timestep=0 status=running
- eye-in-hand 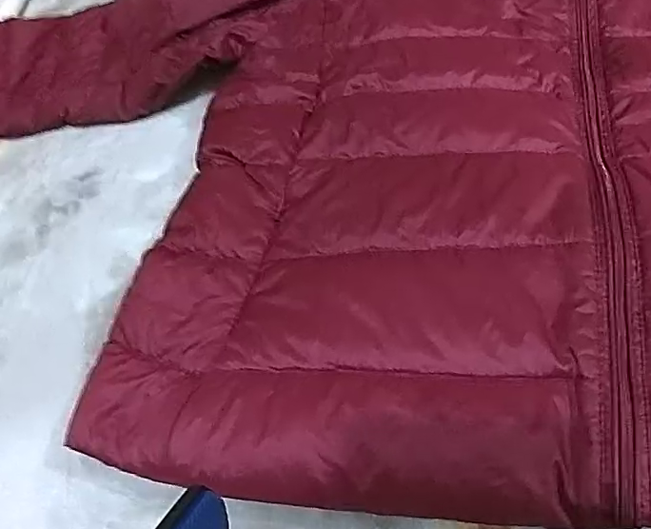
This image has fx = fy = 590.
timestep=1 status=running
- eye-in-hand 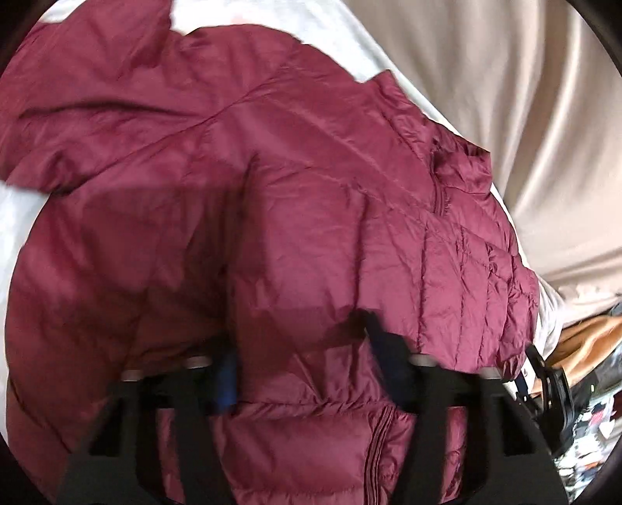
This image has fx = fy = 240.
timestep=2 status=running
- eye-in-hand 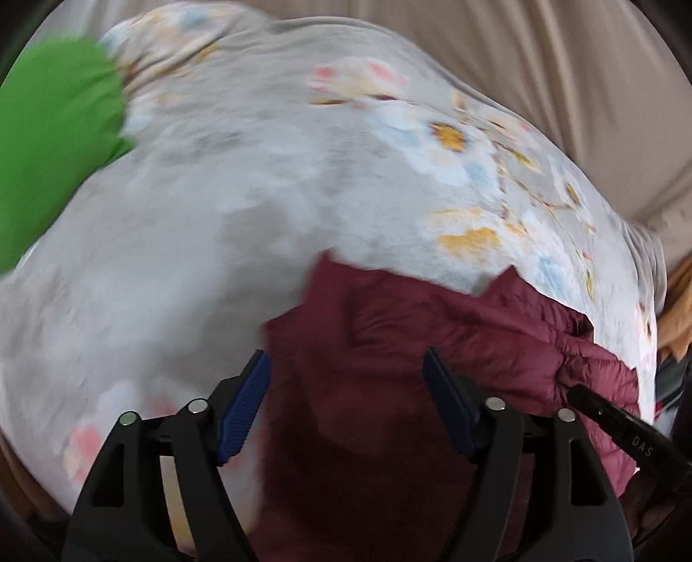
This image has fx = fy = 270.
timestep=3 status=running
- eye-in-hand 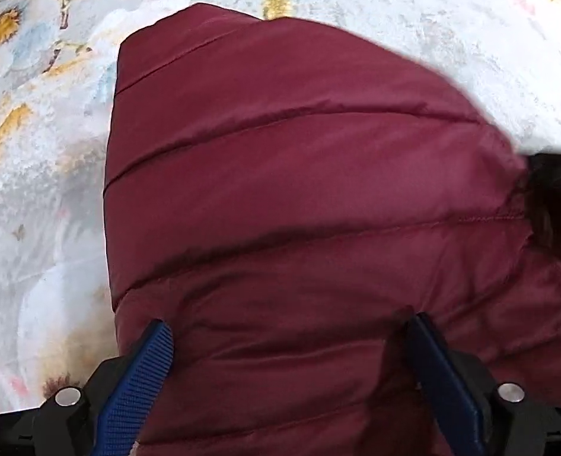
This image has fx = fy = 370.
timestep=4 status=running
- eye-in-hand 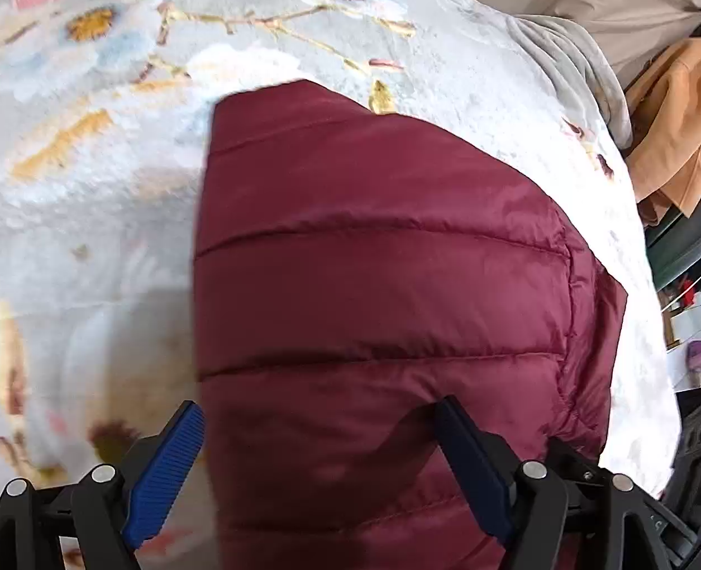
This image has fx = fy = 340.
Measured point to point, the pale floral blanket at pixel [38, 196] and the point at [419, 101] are 37 centimetres apart.
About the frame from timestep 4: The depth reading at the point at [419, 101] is 33 centimetres.
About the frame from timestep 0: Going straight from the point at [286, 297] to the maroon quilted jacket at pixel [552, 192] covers 14 centimetres.
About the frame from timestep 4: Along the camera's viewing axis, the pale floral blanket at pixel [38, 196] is 18 centimetres out.
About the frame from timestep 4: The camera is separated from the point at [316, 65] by 30 centimetres.
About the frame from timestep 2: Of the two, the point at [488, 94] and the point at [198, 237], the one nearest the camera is the point at [198, 237].
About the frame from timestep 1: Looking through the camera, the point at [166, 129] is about 10 centimetres away.
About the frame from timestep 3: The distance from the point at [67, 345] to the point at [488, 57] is 42 centimetres.
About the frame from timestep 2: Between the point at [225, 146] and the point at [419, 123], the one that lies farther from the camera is the point at [419, 123].
